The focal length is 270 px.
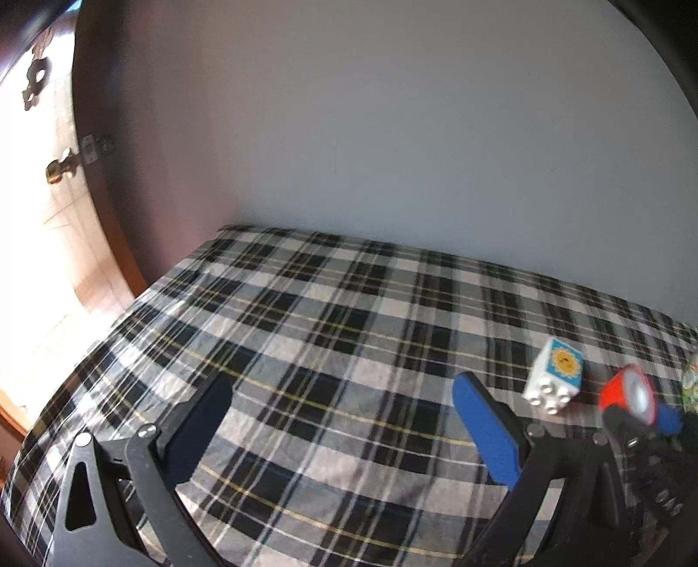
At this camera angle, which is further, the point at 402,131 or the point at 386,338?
the point at 402,131

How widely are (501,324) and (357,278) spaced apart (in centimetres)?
14.2

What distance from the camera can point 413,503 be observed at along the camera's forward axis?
105 mm

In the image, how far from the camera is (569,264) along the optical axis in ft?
0.762

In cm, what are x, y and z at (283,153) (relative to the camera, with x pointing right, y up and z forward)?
(-7.1, 17.9, 29.0)

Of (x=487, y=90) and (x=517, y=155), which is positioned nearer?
(x=487, y=90)

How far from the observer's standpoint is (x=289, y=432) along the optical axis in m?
0.141

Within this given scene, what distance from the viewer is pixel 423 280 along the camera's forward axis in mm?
250

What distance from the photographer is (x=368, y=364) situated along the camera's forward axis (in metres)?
0.179

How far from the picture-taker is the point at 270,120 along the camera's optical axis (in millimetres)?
266

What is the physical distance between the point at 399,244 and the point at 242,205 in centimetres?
23.3

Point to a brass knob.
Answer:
(59, 170)

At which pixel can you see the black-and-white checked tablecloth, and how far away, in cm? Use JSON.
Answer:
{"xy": [332, 332], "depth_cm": 20.4}

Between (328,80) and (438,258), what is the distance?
23.6cm

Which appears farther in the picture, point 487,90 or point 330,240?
point 330,240

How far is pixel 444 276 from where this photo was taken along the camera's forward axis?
0.254 meters

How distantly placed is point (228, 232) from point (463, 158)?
0.317 metres

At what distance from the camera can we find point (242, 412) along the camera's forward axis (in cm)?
15.0

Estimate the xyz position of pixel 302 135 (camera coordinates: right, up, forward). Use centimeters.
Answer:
(-4.4, 19.1, 26.8)
